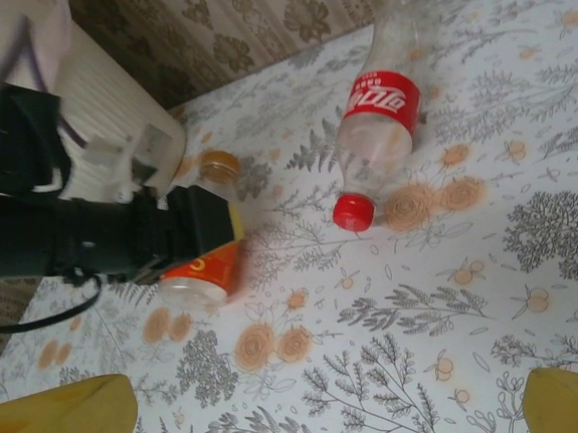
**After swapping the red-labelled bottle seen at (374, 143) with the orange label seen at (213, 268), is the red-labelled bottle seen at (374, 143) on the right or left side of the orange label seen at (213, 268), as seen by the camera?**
Left.

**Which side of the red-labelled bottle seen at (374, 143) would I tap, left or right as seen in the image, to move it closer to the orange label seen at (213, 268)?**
Right.

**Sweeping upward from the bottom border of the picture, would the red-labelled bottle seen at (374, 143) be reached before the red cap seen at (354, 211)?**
No.

